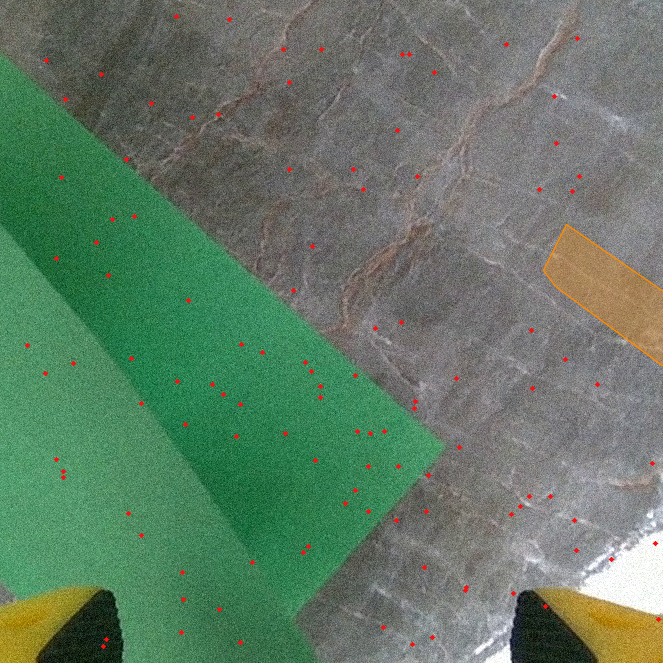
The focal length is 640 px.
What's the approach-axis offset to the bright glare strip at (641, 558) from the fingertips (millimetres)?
45 mm.
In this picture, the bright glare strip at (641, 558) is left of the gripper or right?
Right.
